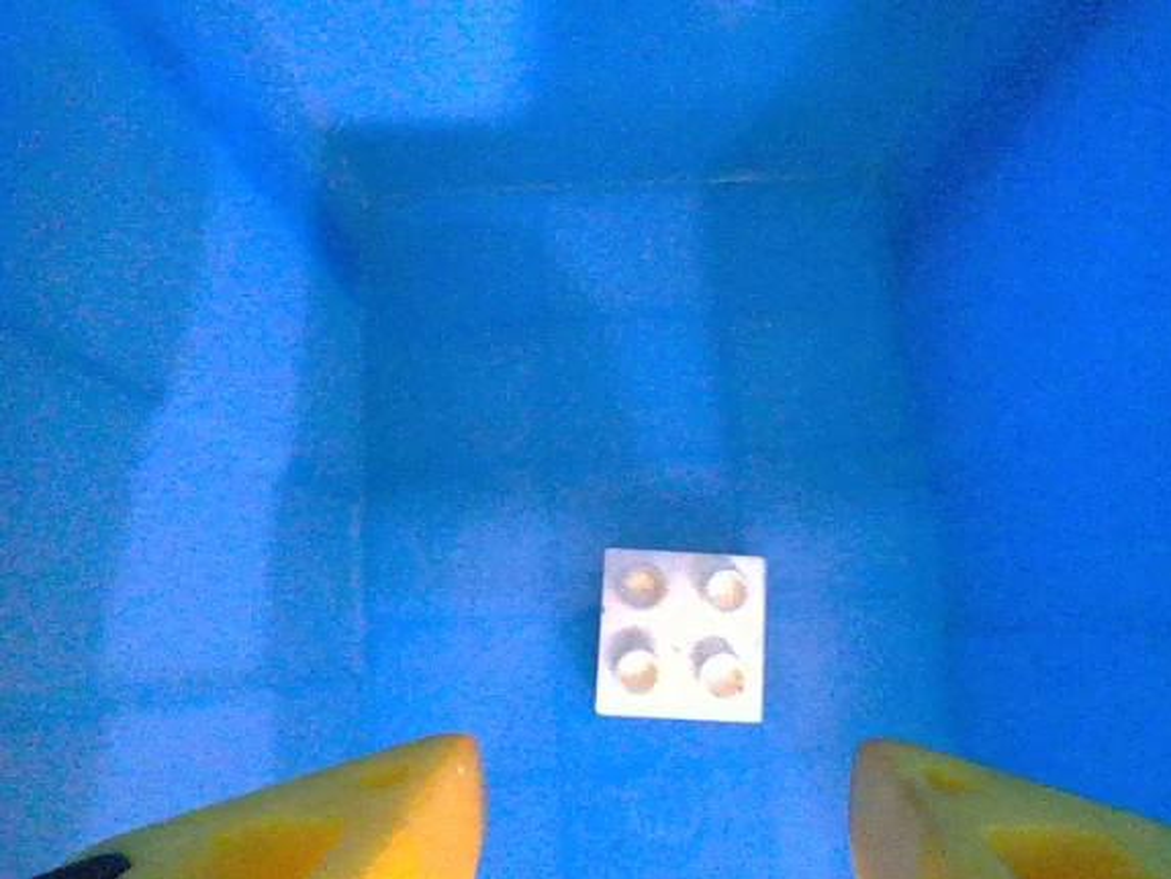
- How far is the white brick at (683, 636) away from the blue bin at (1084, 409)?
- approx. 7.9 cm
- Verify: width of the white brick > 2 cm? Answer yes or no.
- yes
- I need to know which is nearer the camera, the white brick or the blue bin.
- the blue bin
